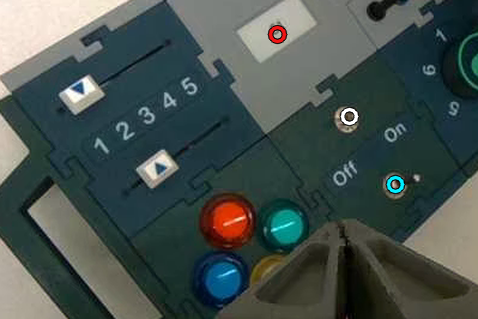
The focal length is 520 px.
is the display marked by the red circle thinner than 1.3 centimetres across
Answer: No
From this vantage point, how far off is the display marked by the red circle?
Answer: About 32.8 centimetres
